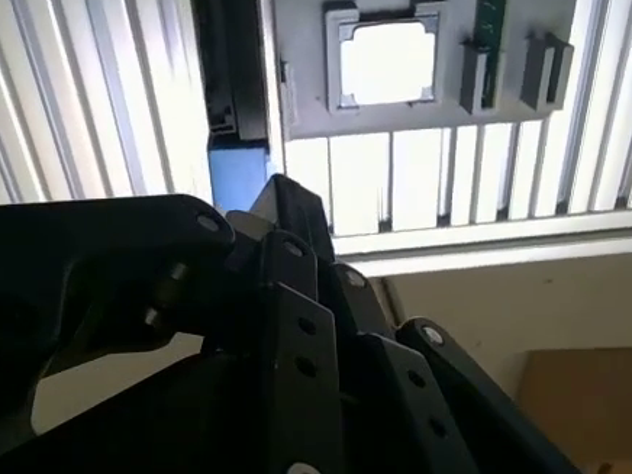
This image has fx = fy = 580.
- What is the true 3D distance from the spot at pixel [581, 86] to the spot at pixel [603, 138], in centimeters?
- roughly 4.1 centimeters
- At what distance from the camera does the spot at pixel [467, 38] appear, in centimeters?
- It's 31.6 centimeters away.
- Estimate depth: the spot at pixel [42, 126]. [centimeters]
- 32.9 centimeters, roughly.
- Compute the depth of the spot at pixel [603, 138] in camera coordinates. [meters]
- Approximately 0.373 meters.
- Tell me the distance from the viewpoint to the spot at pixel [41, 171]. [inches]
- Its depth is about 13.6 inches.
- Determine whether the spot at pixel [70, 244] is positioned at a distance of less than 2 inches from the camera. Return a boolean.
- false
